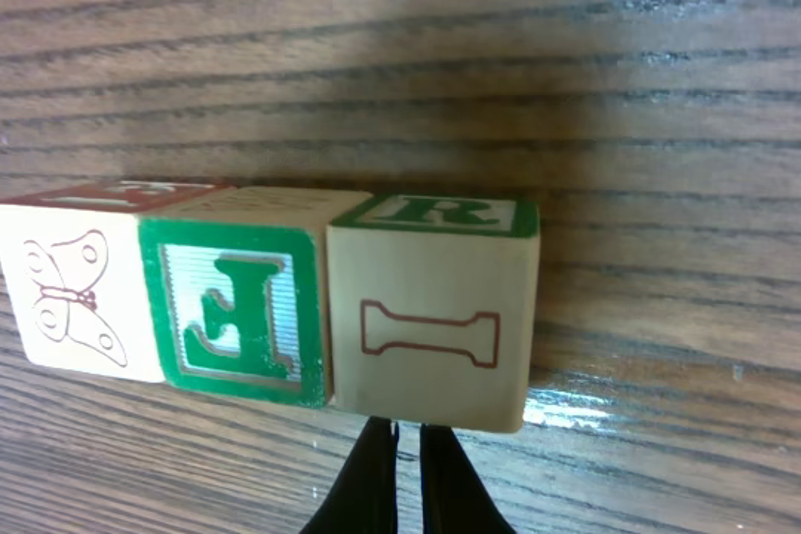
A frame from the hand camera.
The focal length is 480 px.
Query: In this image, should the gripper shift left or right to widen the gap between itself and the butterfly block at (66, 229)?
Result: right
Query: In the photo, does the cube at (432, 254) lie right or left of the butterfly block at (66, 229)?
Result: right
